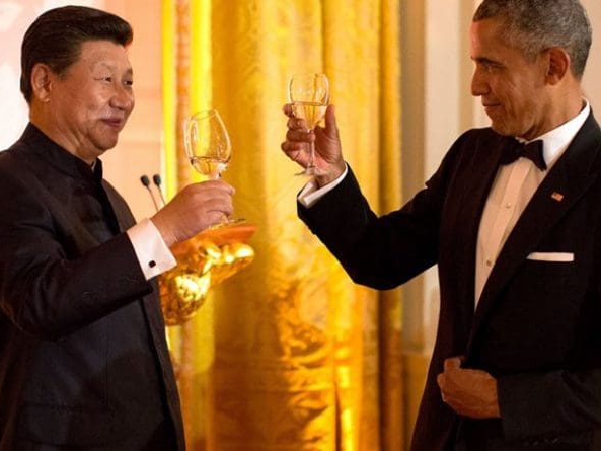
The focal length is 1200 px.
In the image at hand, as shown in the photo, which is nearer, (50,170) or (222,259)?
(50,170)

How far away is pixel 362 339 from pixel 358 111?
2.43 ft

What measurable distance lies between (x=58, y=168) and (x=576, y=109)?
38.8 inches

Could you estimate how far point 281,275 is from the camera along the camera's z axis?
3804 millimetres

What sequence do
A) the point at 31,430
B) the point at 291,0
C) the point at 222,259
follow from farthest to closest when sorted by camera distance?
the point at 291,0
the point at 222,259
the point at 31,430

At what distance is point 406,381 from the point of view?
160 inches

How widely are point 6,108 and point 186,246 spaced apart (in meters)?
0.70

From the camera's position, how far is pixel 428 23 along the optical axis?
3.94m

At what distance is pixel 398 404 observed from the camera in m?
4.02

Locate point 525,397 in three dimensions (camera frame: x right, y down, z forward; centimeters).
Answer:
(39, 30, 210)

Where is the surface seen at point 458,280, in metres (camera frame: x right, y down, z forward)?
(0.30, 0.10, 2.30)

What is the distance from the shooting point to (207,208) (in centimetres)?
210

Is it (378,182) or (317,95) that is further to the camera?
(378,182)

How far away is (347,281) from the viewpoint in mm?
3888

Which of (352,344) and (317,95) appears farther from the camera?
(352,344)

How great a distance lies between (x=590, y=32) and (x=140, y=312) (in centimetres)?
101

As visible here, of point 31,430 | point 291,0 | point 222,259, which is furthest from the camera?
point 291,0

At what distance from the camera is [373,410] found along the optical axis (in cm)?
397

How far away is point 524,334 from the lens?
7.09ft

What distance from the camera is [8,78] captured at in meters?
3.30

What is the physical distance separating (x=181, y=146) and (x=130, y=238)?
156cm

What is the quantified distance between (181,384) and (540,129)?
1.74 m

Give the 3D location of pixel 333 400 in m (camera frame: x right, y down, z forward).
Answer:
(0.11, 0.57, 3.88)
